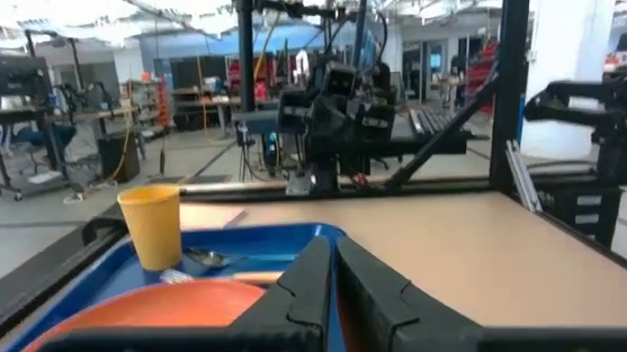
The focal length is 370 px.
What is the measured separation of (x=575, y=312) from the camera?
0.389 metres

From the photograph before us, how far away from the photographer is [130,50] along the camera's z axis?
466.8 centimetres

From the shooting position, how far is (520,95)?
694mm

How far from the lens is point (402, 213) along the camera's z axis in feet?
2.174

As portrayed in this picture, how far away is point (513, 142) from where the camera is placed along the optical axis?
2.347 ft

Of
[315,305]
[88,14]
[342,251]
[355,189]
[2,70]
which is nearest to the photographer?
[315,305]

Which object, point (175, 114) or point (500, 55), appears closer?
point (500, 55)

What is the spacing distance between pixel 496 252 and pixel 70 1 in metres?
5.578

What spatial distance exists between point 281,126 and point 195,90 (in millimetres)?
4608

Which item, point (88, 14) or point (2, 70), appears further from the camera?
point (88, 14)

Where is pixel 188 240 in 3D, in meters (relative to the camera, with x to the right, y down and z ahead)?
(-0.194, 0.100, 0.554)

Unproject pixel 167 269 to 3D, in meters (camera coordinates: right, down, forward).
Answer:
(-0.209, 0.134, 0.507)

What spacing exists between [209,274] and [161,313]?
10.2 centimetres

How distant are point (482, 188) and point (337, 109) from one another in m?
0.374

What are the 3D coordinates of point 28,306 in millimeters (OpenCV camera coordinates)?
(-345, 158, 417)

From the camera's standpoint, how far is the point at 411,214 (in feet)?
2.150

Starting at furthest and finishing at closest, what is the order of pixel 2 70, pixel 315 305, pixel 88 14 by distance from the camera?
pixel 88 14 → pixel 2 70 → pixel 315 305

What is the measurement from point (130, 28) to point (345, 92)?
5.100m

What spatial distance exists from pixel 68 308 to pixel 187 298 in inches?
5.66

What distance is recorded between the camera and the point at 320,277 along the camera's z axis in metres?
0.076

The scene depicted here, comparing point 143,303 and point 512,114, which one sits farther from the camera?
point 512,114

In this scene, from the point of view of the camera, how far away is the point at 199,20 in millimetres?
4780

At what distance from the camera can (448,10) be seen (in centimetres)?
464.3
